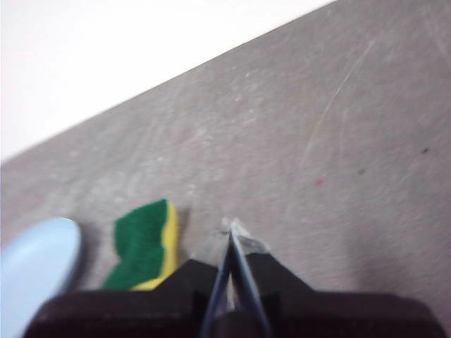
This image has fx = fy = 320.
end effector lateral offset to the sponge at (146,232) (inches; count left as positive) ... 3.2
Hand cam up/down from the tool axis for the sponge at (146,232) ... down
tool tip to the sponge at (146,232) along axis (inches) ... 5.7
